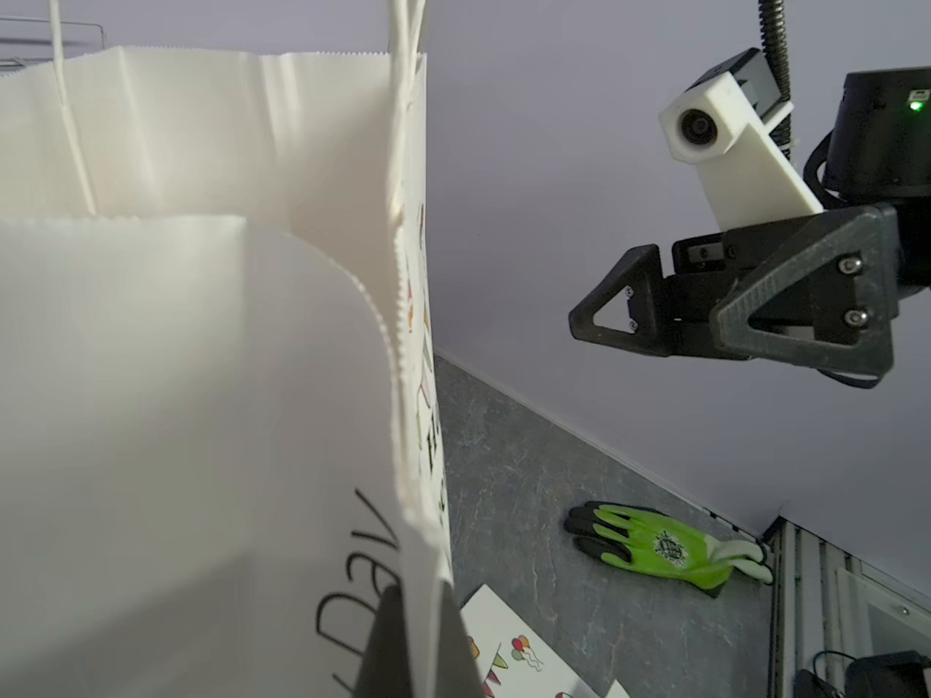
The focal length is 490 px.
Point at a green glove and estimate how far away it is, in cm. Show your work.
Pixel: (640, 541)
Edges: (566, 518), (772, 579)
Span in pixels = sqrt((772 - 566)**2 + (579 - 518)**2) = 215 px
Actual span ~ 24.3 cm
Distance = focal length * actual span / span in pixels = 490 * 24.3 / 215 = 55.4 cm
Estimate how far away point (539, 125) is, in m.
0.661
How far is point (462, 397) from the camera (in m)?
0.766
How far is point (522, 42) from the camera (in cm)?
64.4
